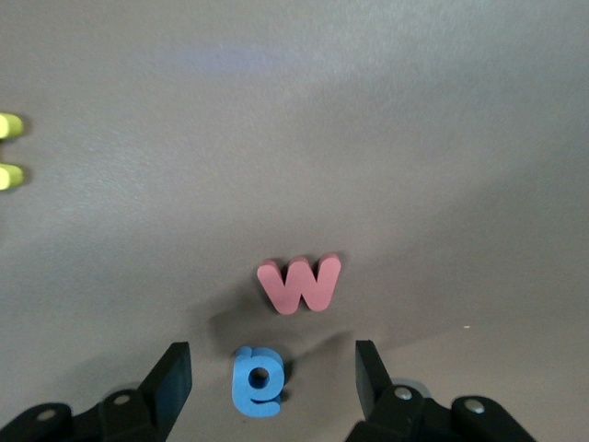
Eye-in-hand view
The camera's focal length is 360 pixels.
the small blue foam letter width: 2.2 centimetres
